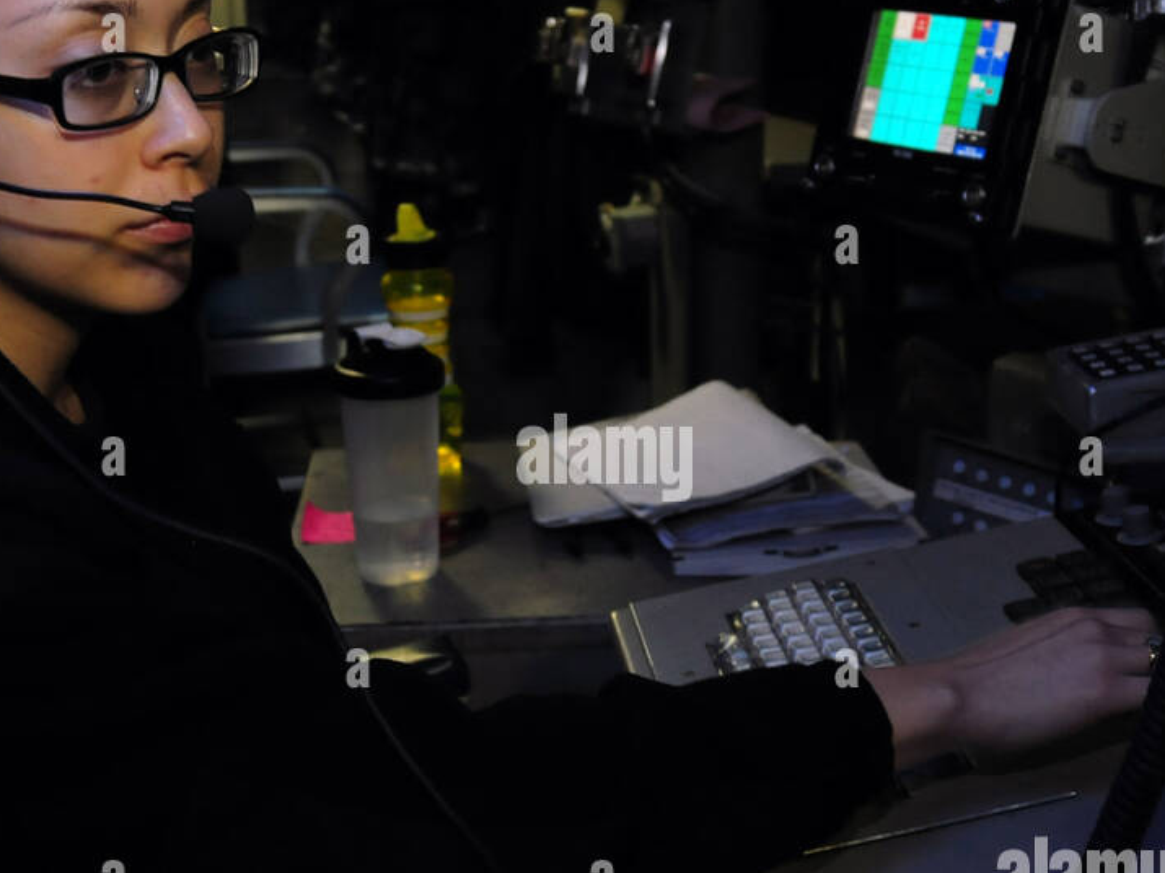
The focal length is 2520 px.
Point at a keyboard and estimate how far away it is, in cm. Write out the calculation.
Pixel: (802, 627)
Opposite edges: (709, 645), (880, 621)
Size in pixels = sqrt((880 - 709)**2 + (645 - 621)**2) = 173 px
Real size ~ 9.3 cm
Depth = focal length * real size / size in pixels = 2520 * 9.3 / 173 = 135.5 cm
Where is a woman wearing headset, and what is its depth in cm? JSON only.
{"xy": [167, 694], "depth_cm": 101.2}
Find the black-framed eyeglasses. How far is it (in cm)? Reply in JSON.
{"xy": [111, 78], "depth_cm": 108.9}
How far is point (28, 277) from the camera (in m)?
1.114
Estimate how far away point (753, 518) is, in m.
1.597
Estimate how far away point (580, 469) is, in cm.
168.8
